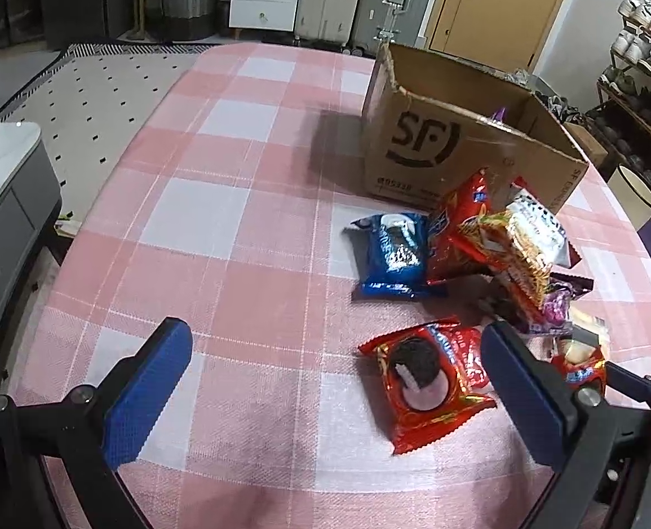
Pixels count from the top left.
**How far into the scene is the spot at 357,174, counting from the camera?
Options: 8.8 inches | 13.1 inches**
13.1 inches

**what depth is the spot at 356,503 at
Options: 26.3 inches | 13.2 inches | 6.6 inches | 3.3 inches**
6.6 inches

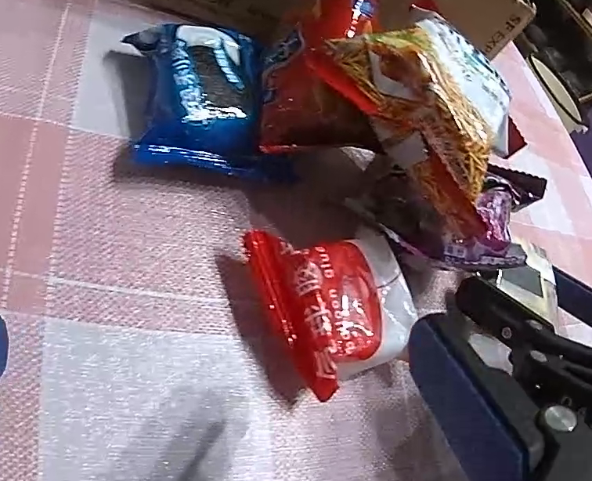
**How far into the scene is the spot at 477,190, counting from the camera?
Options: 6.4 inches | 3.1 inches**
6.4 inches

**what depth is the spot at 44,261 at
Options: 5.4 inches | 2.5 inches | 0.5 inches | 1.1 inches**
5.4 inches

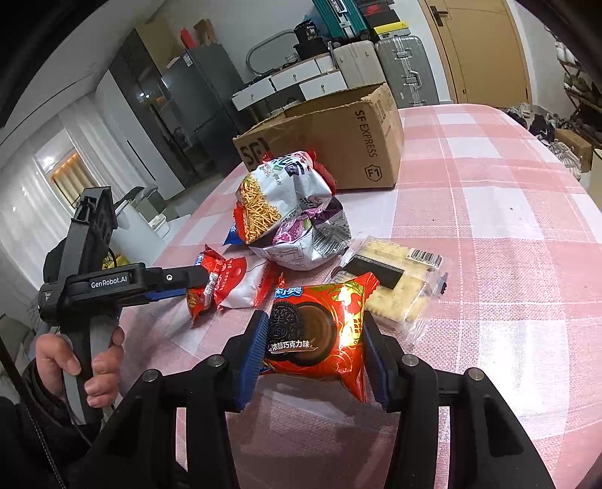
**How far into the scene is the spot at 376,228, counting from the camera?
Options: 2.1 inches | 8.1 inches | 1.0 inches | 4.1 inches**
8.1 inches

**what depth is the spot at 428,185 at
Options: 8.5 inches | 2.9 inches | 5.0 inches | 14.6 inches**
8.5 inches

